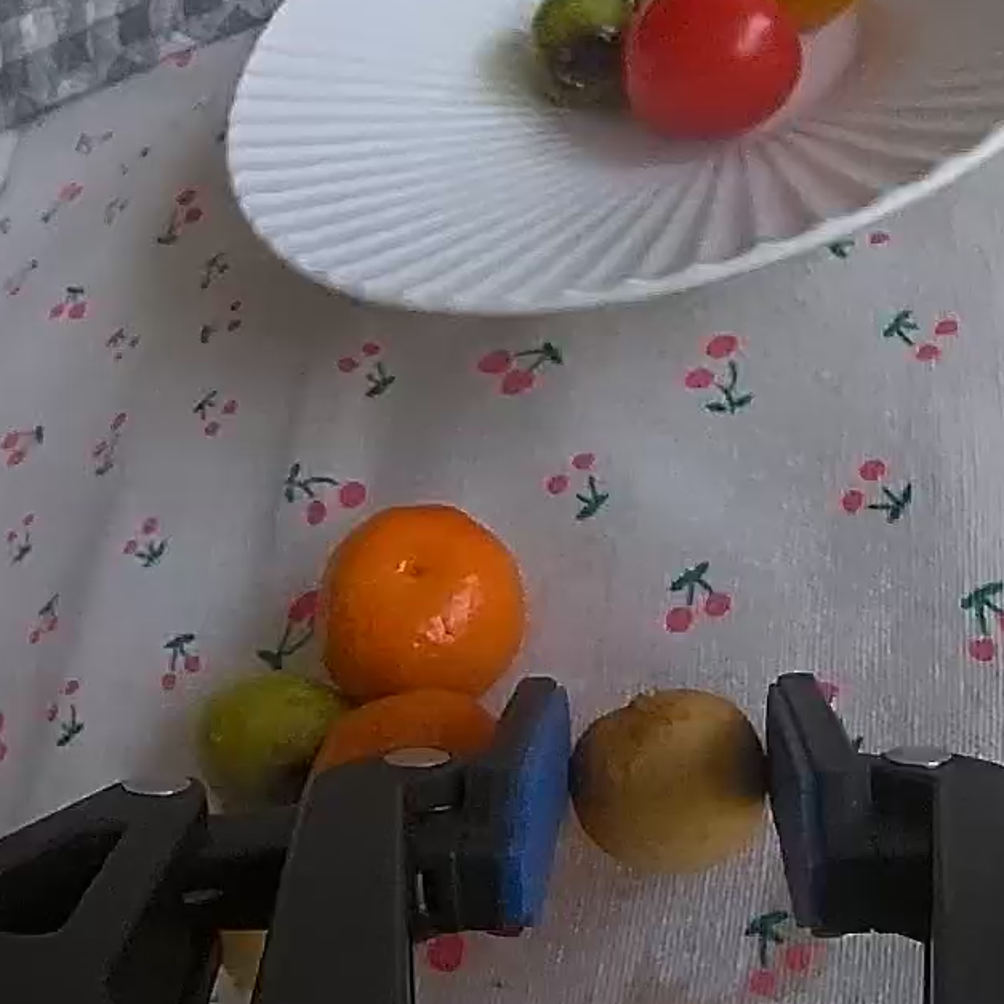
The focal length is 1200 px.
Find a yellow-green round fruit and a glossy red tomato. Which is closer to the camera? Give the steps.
Yellow-green round fruit: pixel (668, 775), depth ≈ 12.4 cm
Glossy red tomato: pixel (713, 52), depth ≈ 23.8 cm
Comparison: 12.4 < 23.8
Answer: yellow-green round fruit
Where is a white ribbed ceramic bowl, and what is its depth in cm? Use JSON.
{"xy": [401, 160], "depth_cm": 25.7}
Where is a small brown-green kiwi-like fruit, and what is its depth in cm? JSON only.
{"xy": [578, 23], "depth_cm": 26.1}
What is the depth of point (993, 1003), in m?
0.062
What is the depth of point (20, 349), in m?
0.310
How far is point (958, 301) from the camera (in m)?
0.214
